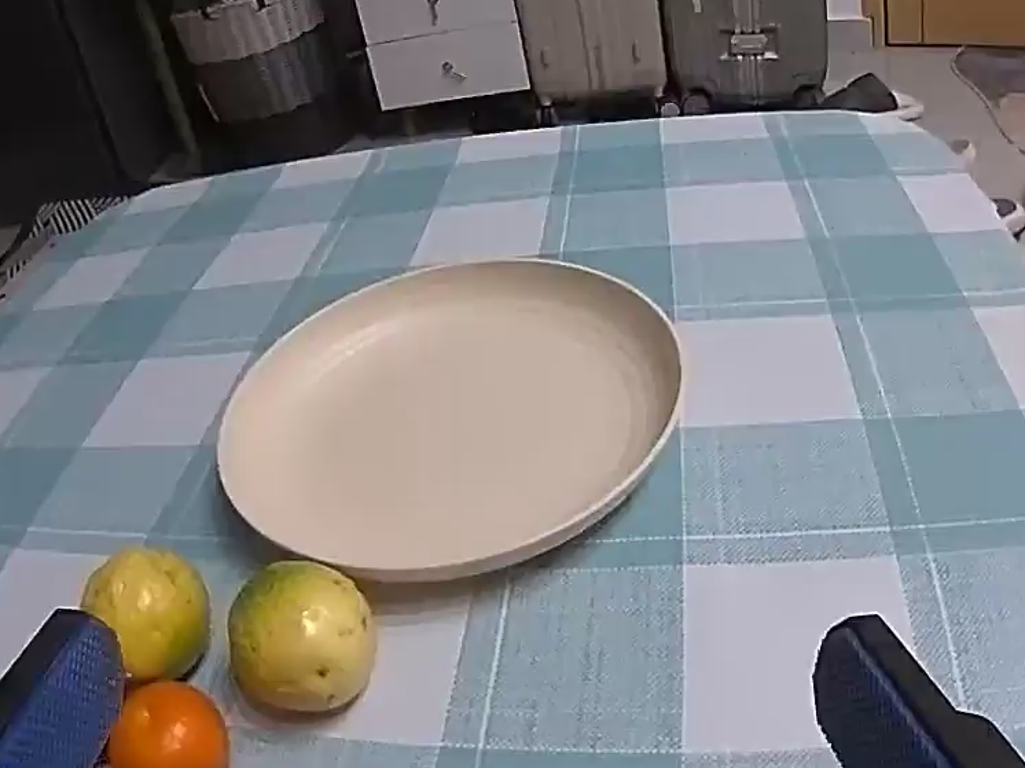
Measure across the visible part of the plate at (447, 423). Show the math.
Real size ≈ 19.3 cm
Edge pixels: (217, 451), (680, 393)
Apparent size = √((680 - 217)² + (451 - 393)²) = 467 px
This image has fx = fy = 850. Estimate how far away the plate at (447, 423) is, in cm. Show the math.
Distance from the camera = focal length · real size / apparent size = 850 · 19.3 / 467 = 35.1 cm
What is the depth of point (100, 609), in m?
0.259
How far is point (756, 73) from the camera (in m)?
1.587
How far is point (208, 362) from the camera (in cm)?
45.3
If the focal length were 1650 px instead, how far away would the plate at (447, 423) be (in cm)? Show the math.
Distance from the camera = focal length · real size / apparent size = 1650 · 19.3 / 467 = 68.2 cm
